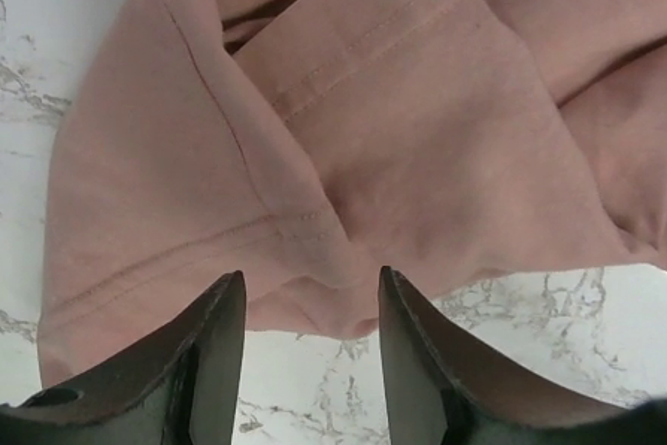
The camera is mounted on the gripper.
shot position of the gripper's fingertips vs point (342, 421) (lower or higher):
higher
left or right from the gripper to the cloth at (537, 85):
right
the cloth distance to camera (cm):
16
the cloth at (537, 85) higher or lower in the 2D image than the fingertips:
higher
